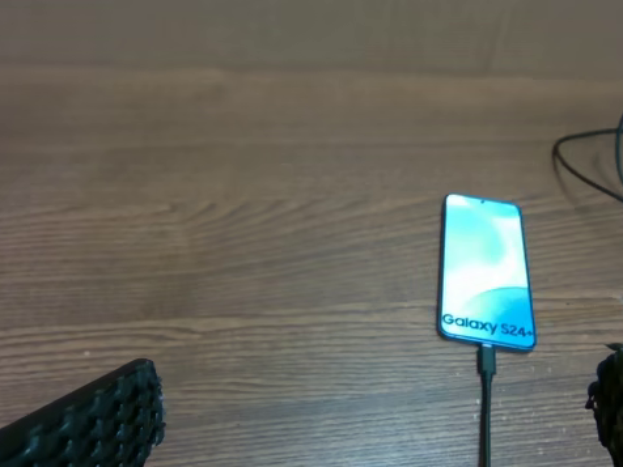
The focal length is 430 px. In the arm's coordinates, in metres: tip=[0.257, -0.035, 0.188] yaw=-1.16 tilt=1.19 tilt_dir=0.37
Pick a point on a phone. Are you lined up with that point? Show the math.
Phone: pixel (486, 309)
Where the gripper would land, going straight down: below the picture
Error right in the picture ~ 0.118 m
Error up in the picture ~ 0.144 m
Picture right, in the arm's axes = (cos(yaw), sin(yaw)) = (cos(-1.16), sin(-1.16)) = (0.399, -0.917)
Picture up, in the arm's axes = (-sin(yaw), cos(yaw)) = (0.917, 0.399)
Move = error right * picture right + error up * picture up = 0.118 * (0.399, -0.917) + 0.144 * (0.917, 0.399) = (0.179, -0.051) m
Goal = tip + move = (0.257, -0.035) + (0.179, -0.051) = (0.436, -0.086) m
Length of the move = sqrt(0.179**2 + (-0.051)**2) = 0.186 m
Lined up (within 0.02 m)? 0.186 >= 0.02, so no
